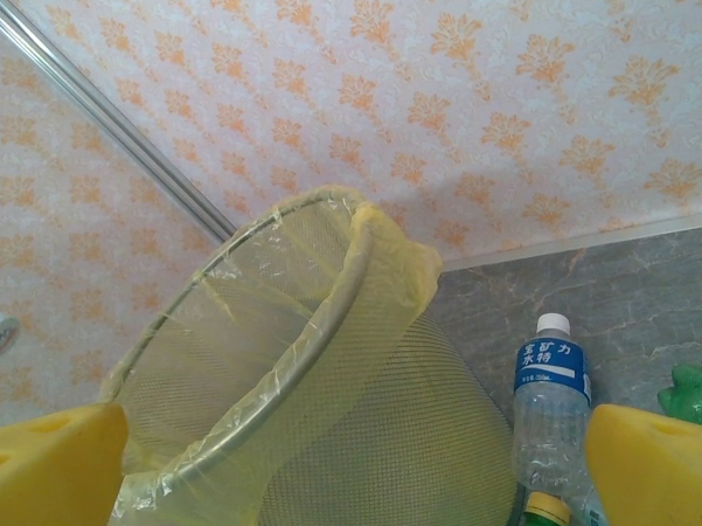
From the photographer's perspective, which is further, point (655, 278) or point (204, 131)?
point (204, 131)

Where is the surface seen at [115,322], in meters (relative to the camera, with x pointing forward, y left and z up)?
(0.744, 0.383, -0.096)

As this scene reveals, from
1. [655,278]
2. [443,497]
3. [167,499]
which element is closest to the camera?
[167,499]

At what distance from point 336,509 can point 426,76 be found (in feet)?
1.47

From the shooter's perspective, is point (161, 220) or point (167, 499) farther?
point (161, 220)

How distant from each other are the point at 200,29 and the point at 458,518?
0.62 metres

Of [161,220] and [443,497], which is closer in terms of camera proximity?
[443,497]

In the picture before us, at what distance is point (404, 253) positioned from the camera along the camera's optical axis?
303 mm

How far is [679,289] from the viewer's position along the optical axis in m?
0.44

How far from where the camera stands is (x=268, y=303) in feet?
1.52

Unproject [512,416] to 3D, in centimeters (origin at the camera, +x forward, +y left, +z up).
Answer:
(45.8, -16.2, -15.4)

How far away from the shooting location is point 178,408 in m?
0.40

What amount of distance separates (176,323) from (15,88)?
54.4 cm

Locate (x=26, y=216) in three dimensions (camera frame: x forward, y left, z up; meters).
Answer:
(0.678, 0.484, 0.069)

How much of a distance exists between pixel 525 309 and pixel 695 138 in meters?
0.25

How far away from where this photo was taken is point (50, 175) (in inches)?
27.92

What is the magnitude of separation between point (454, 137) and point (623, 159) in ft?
0.62

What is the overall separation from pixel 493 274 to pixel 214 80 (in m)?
0.48

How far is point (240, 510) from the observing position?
0.828 ft

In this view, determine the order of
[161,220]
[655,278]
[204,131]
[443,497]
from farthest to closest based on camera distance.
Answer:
[161,220] > [204,131] > [655,278] > [443,497]

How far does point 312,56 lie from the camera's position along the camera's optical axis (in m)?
0.56

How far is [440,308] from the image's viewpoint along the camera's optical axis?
0.64 meters

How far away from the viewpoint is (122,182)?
0.79m
